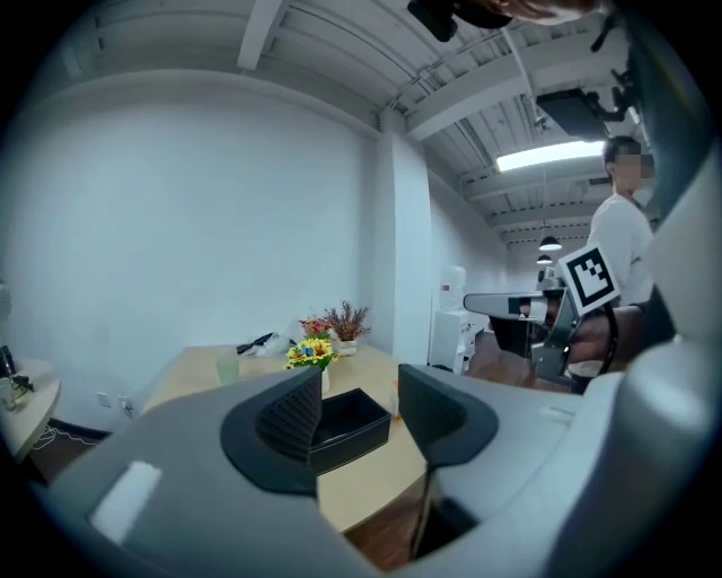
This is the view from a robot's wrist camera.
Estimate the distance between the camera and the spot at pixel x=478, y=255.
about 307.5 centimeters
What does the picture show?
A wide-angle view of a robot gripper over a wooden table with a black bin, flowers and a cup, while a person stands at the right of a white-walled room.
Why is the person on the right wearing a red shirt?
The person's shirt is white, not red.
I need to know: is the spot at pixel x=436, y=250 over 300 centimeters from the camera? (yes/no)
no
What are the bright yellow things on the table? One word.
Flowers
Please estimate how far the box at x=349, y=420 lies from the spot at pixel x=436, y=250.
about 217.0 centimeters
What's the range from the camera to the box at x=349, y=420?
about 39.4 centimeters
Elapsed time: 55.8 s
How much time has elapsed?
55.8 seconds
